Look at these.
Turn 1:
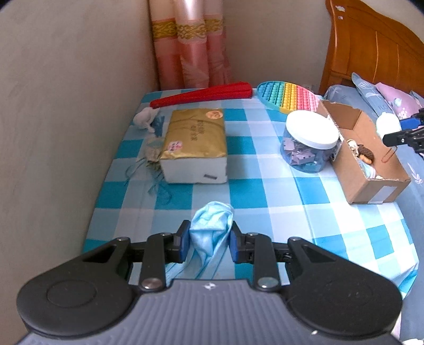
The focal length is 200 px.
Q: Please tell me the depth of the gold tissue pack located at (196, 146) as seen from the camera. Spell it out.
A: Eleven inches.
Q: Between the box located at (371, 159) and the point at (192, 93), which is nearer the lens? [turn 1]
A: The box located at (371, 159).
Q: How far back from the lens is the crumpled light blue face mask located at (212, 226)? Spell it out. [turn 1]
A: Five inches.
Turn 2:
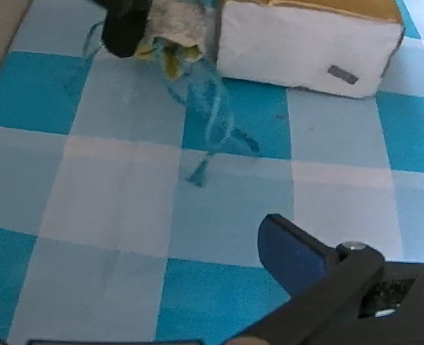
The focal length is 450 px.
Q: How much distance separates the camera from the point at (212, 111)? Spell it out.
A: Nine inches.
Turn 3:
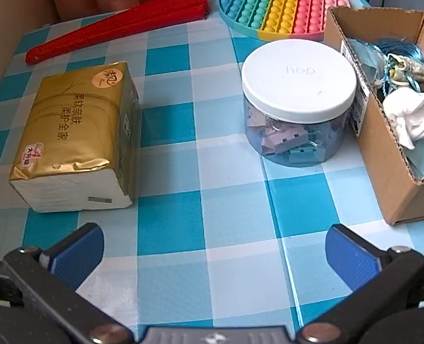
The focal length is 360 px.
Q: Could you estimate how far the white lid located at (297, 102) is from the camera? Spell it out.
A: Eleven inches.
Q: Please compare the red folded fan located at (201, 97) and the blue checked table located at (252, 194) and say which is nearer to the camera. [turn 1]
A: The blue checked table.
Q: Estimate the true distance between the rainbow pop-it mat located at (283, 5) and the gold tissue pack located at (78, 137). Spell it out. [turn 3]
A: Fourteen inches.
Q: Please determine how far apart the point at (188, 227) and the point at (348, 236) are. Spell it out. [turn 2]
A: Three inches.
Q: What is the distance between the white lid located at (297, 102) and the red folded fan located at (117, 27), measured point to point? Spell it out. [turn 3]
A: Twelve inches.
